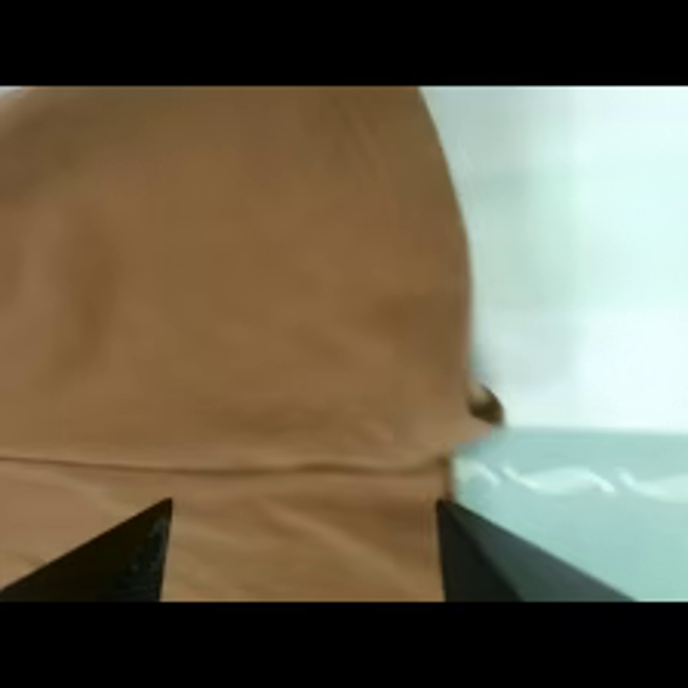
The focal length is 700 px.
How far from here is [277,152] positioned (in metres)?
0.216

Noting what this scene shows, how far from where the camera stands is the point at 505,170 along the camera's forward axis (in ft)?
0.626

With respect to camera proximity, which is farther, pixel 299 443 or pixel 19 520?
pixel 19 520

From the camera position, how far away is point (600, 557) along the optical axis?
242 millimetres

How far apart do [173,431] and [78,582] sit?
0.166 m

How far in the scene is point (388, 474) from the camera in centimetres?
26.4

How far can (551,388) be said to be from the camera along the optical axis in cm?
21.7

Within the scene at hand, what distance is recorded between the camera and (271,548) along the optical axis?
1.034ft

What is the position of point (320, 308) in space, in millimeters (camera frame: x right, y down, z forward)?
(8, -25, 238)

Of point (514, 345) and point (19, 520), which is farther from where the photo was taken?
point (19, 520)

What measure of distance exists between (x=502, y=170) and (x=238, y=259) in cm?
9.3

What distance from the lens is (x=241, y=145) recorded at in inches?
8.66

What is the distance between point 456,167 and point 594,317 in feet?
0.190

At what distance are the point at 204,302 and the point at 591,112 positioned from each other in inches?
5.57

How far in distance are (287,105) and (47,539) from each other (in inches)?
11.19

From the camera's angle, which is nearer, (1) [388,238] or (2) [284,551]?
(1) [388,238]

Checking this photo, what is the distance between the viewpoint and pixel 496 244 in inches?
7.94

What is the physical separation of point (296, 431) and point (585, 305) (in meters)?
0.117

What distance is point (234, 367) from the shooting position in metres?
0.269

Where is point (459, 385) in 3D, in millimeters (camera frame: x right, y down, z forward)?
(52, 1, 230)

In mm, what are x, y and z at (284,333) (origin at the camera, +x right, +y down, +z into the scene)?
(-5, -17, 251)
